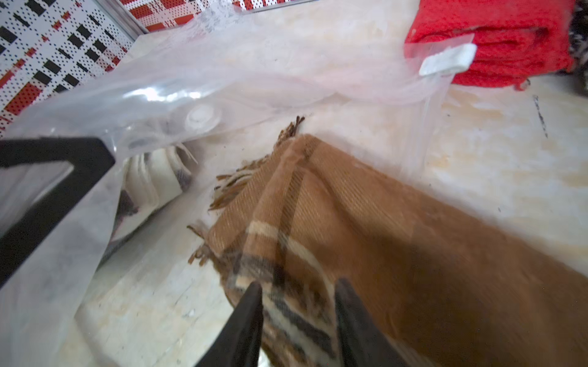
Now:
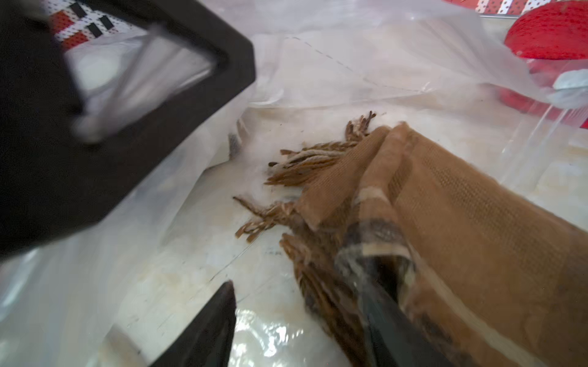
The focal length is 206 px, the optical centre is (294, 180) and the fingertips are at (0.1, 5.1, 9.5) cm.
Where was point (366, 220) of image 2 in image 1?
[246, 255]
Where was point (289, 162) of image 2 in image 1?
[226, 186]
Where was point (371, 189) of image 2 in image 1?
[256, 222]
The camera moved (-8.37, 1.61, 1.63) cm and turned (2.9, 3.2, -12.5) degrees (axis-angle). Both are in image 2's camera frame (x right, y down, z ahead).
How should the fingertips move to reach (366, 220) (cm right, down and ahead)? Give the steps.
Match in image 1: (246, 255)
Lens distortion: small
Without the rotation = (246, 255) rotated by (-2.9, -3.2, 12.5) degrees = (216, 254)
Parallax in x = 216 - 366 = -150 px
Pixels from centre = 216 - 294 = -78 px
Depth = (focal length * move right - pixels from centre * move ahead) / parallax = (206 * (-8.37) - (-78) * 1.63) / (-150) = (-1724.22 - (-127.14)) / (-150) = -1597.08 / (-150) = 10.6 cm
Right of the camera ≈ 3.7 cm
Down from the camera ≈ 1.9 cm
Offset = (right, down, depth) - fingertips = (3.7, 1.9, 10.6) - (0.1, 5.1, 9.5) = (3.6, -3.2, 1.1) cm
Between the fingers? no
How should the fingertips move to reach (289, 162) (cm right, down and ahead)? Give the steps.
Match in image 1: (226, 186)
Lens distortion: small
Without the rotation = (226, 186) rotated by (-2.9, -3.2, 12.5) degrees = (212, 180)
Parallax in x = 212 - 289 = -77 px
Pixels from centre = 212 - 294 = -82 px
Depth = (focal length * move right - pixels from centre * move ahead) / parallax = (206 * (-8.37) - (-82) * 1.63) / (-77) = (-1724.22 - (-133.66)) / (-77) = -1590.56 / (-77) = 20.7 cm
Right of the camera = (x - centre x) * depth / focal length = (289 - 294) * 20.7 / 206 = -0.5 cm
Down from the camera = (y - centre y) * depth / focal length = (162 - 180) * 20.7 / 206 = -1.8 cm
Offset = (right, down, depth) - fingertips = (-0.5, -1.8, 20.7) - (0.1, 5.1, 9.5) = (-0.6, -6.9, 11.2) cm
Between the fingers? no
